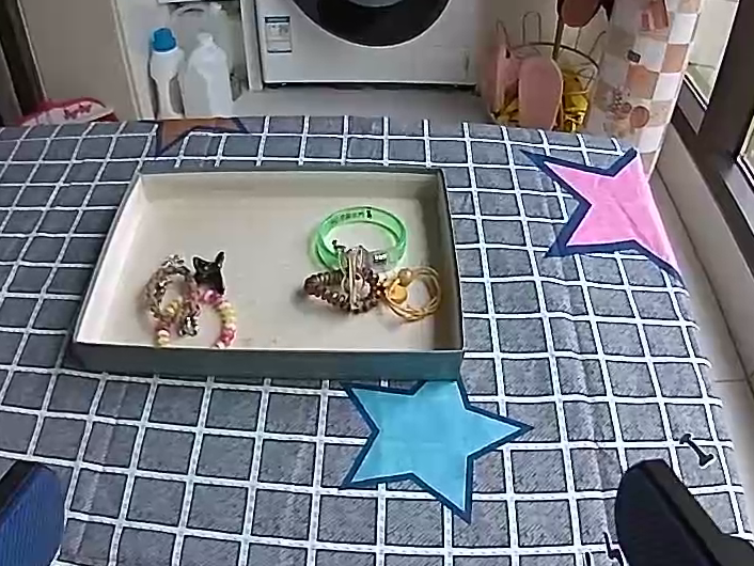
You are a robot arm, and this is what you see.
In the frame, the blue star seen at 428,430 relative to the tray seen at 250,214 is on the right.
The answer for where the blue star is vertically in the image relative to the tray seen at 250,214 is down.
